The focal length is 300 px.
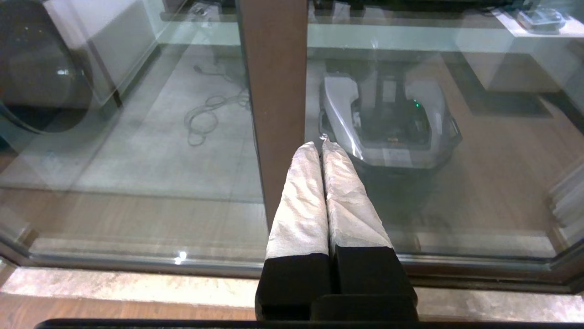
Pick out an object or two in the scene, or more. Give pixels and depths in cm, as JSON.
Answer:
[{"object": "brown post", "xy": [273, 82], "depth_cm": 21.5}]

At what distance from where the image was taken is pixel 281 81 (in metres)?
0.213
